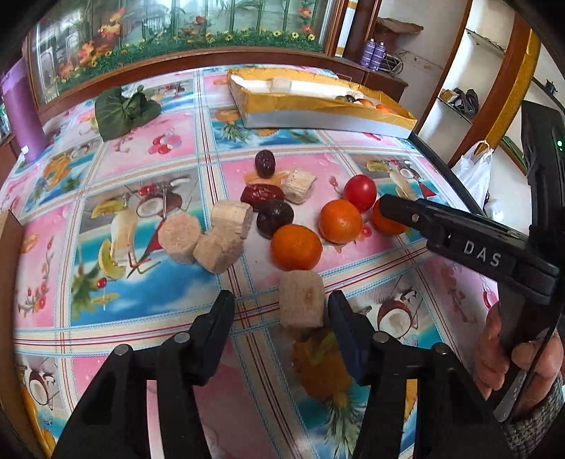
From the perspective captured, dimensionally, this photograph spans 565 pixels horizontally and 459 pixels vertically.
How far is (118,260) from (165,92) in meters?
0.346

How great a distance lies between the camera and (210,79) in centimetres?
32.5

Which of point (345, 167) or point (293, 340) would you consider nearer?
point (293, 340)

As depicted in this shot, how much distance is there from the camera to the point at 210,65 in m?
0.812

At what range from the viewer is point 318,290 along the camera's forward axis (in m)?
0.111

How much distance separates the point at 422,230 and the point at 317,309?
81 millimetres

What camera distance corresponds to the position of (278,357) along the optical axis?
4.40 inches

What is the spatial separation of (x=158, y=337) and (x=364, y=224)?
0.178 m

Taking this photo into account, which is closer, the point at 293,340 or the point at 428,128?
the point at 293,340

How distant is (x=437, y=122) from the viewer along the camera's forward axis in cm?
90.4

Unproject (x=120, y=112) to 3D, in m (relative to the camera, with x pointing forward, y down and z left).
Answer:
(0.199, -0.173, 0.221)

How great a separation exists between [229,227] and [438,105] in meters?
1.332

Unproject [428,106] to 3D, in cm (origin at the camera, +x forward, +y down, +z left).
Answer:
(83.0, -72.7, -81.4)

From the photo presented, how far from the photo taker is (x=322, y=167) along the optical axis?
21.3cm

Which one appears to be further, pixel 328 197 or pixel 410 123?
pixel 410 123

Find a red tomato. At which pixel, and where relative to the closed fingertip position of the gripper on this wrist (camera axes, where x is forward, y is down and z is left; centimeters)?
(360, 192), offset (3.5, -7.1, -6.5)

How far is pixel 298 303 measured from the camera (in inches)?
4.22

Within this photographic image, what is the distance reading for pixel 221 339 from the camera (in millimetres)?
88
